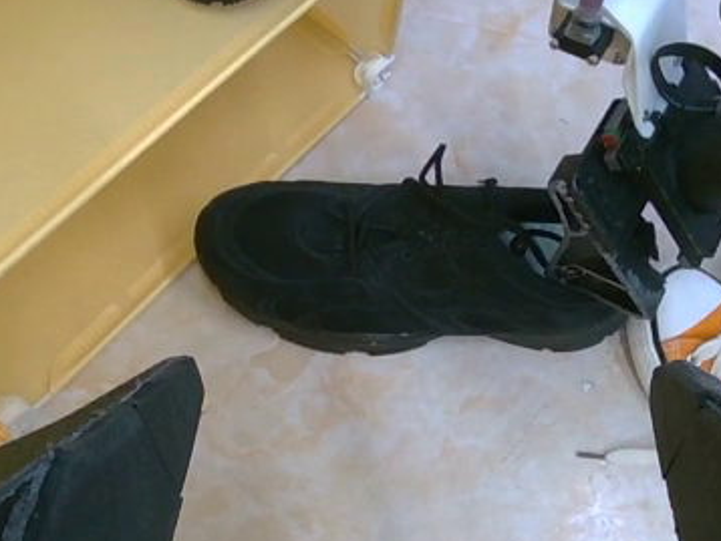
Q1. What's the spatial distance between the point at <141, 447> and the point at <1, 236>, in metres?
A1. ~0.268 metres

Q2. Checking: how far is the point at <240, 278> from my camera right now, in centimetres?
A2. The depth is 47.5 centimetres.

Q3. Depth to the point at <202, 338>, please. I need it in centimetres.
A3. The depth is 51.2 centimetres.

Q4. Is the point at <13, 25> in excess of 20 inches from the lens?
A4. no

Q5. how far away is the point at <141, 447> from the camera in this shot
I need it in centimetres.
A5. Close to 12.8 centimetres.

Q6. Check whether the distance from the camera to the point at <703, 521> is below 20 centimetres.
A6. yes

